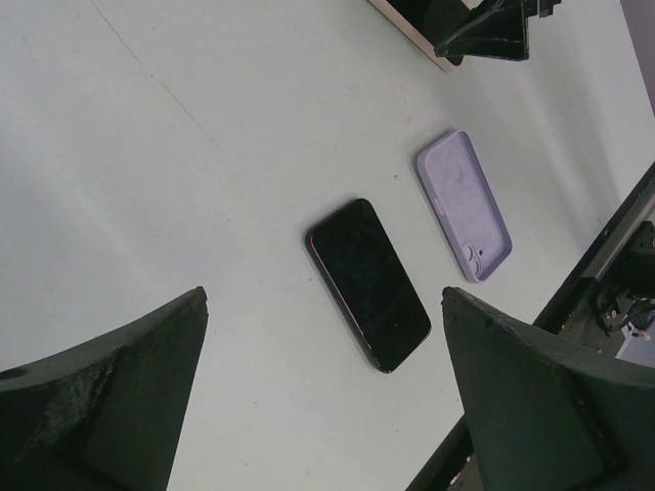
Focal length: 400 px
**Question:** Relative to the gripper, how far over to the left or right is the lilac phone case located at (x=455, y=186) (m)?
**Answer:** 0.129 meters to the right

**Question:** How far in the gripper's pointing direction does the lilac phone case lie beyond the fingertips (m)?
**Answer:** 0.223 meters

